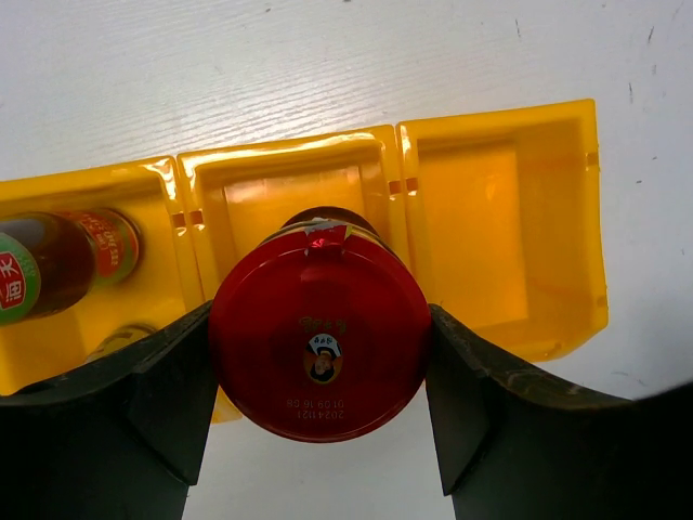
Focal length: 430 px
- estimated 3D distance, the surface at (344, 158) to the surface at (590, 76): 22.0 centimeters
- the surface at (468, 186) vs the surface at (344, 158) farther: the surface at (468, 186)
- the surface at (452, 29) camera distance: 30.5 centimeters
